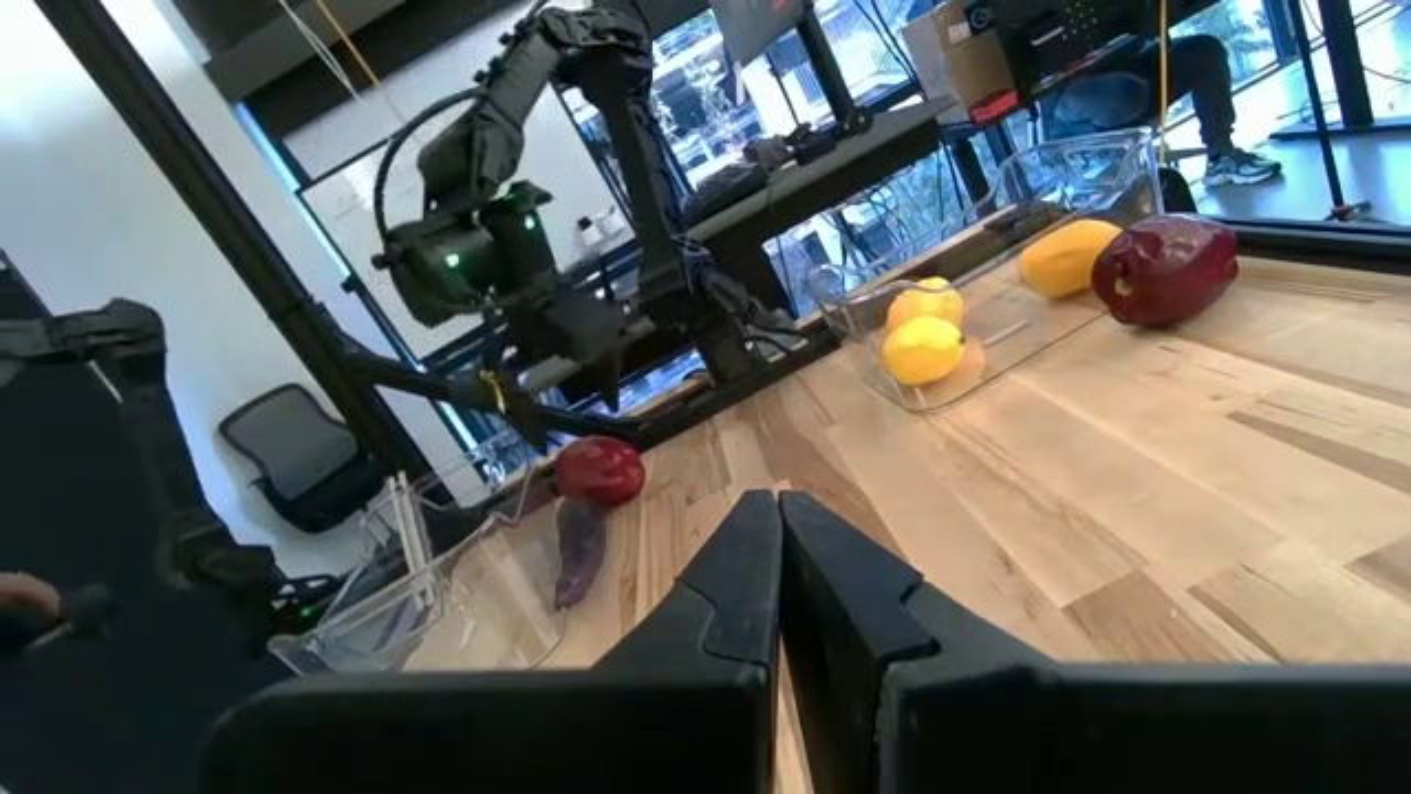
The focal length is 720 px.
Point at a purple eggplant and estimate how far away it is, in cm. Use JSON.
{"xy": [580, 514], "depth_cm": 66.4}
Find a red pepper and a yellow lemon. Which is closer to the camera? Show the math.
Red pepper: pixel (1169, 267), depth ≈ 44.6 cm
Yellow lemon: pixel (922, 349), depth ≈ 53.8 cm
Comparison: 44.6 < 53.8
Answer: red pepper
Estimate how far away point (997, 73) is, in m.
2.150
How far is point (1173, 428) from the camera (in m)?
0.382
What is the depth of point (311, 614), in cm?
80.0
